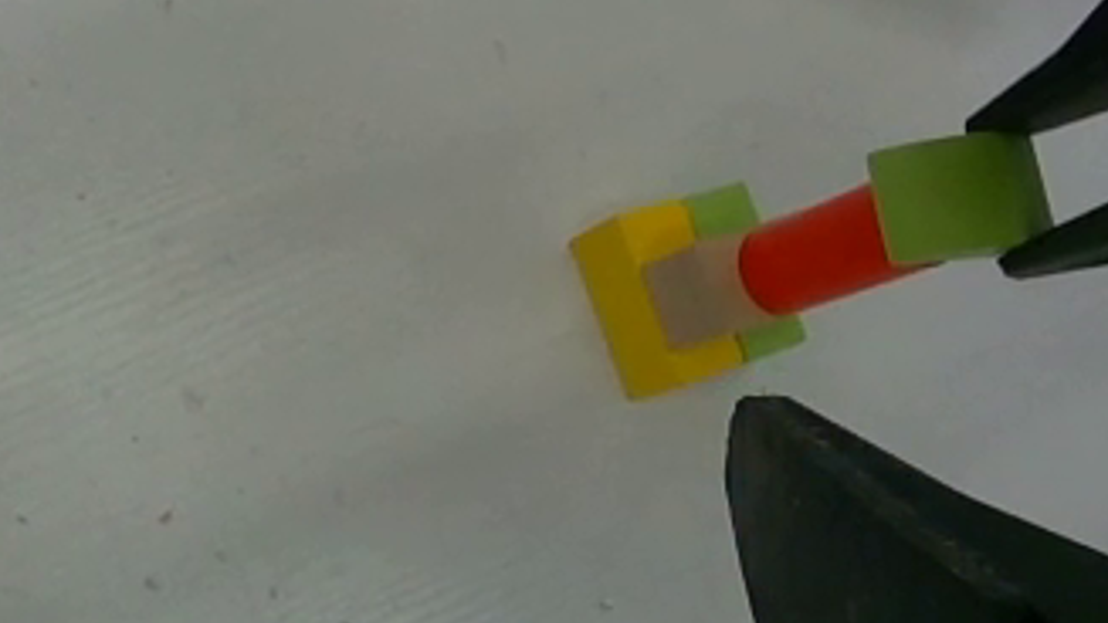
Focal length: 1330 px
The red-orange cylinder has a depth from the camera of 32.3 centimeters.
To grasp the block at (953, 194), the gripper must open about 3.5 centimeters.
